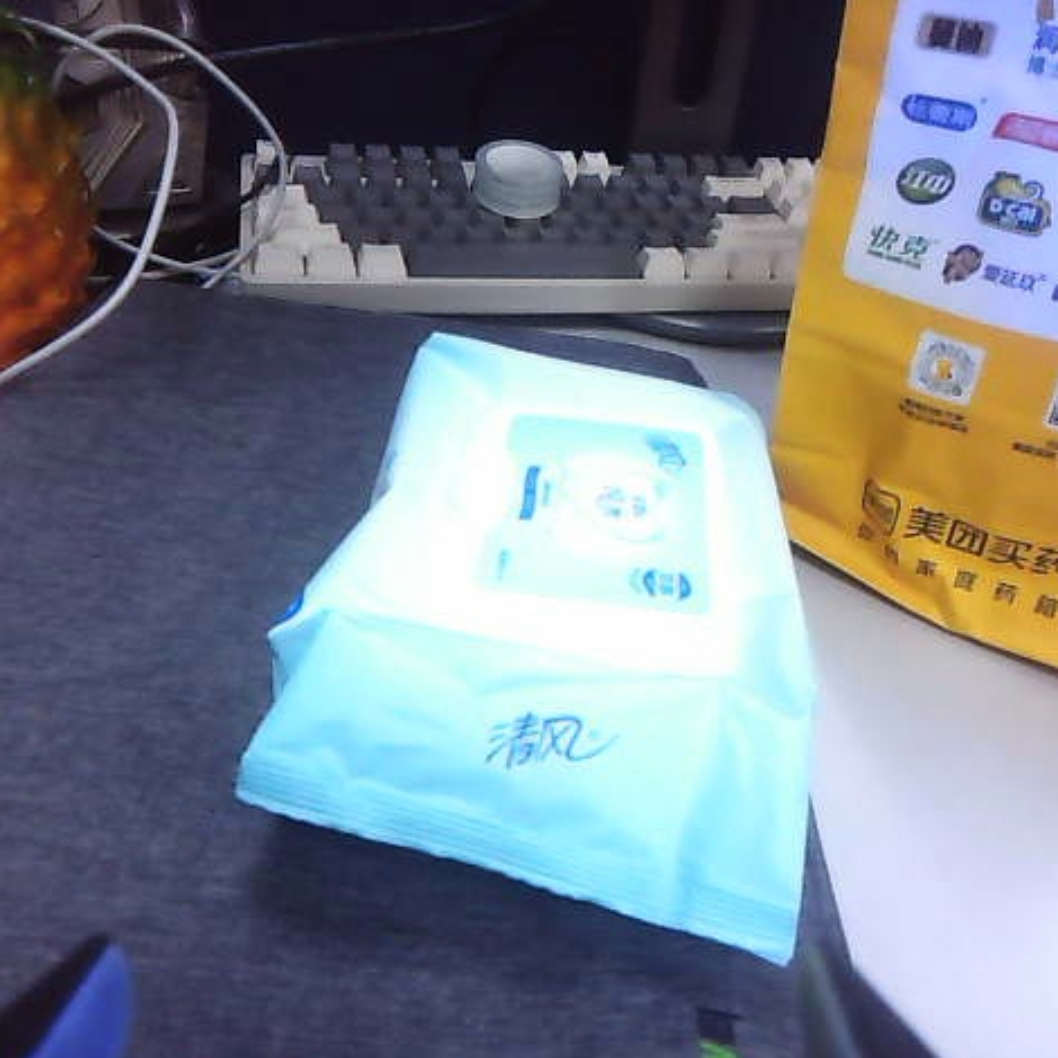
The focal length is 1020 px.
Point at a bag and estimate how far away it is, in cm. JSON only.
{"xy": [541, 669], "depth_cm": 22.4}
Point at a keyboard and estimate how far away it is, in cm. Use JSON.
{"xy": [386, 230], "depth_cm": 51.4}
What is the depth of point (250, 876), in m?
0.230
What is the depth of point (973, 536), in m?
0.339
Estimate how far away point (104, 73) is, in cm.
45.5
